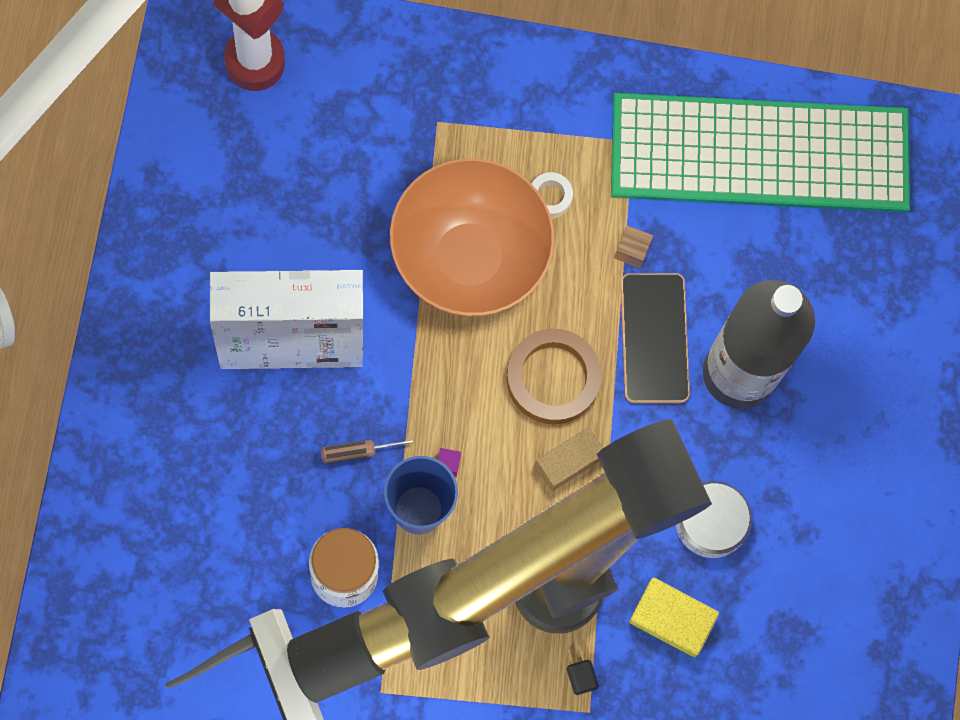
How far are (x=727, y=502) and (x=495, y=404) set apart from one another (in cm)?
29.1

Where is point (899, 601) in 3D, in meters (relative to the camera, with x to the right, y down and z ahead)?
(0.482, 0.277, 2.636)

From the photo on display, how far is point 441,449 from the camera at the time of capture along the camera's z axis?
2.62m

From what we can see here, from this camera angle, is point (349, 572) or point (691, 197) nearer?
point (349, 572)

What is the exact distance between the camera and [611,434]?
266.8 centimetres

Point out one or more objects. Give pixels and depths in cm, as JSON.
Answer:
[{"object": "cup", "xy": [420, 493], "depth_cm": 263.2}]

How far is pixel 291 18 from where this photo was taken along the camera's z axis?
2.78m

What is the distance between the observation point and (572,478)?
8.683 ft

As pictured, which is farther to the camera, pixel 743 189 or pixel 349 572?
pixel 743 189

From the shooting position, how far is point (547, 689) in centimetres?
258.7

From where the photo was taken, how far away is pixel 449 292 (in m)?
2.69

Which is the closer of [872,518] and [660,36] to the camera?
[872,518]

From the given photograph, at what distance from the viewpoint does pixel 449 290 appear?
2691mm

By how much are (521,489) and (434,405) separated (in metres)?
0.14

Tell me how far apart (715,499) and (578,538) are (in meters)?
0.51

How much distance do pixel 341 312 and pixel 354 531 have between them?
24.4 centimetres

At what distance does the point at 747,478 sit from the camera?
2663mm

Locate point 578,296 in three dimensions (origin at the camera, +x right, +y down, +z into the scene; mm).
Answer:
(116, -75, 2706)
